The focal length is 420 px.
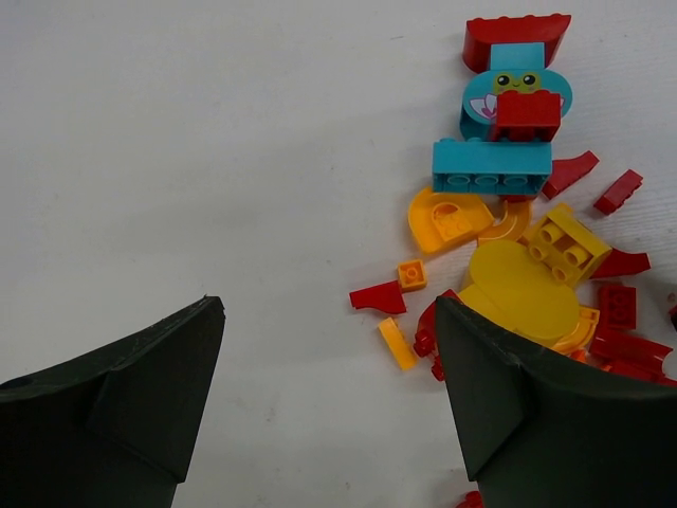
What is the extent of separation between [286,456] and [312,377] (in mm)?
51

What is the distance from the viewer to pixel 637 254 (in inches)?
9.06

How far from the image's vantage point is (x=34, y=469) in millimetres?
62

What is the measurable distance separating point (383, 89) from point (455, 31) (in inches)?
2.69

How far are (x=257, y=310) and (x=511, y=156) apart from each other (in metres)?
0.184

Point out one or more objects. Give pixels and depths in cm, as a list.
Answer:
- yellow disc (524,288): 21.6 cm
- teal brick (492,166): 22.5 cm
- legos (497,254): 22.7 cm

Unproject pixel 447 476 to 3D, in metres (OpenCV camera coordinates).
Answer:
(0.061, 0.125, 0.237)

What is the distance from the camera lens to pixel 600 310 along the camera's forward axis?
0.236 metres

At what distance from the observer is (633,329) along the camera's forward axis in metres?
0.235

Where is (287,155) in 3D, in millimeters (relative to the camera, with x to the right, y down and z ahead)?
(-40, -77, 305)

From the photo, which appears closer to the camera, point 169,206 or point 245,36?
point 169,206

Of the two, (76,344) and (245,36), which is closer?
(76,344)

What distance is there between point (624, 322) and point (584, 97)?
14.8 cm

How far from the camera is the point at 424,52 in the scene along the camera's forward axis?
11.89 inches

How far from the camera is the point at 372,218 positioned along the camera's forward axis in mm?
281

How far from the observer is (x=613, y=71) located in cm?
27.2

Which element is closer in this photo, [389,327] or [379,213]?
[389,327]

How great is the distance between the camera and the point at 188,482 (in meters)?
0.265
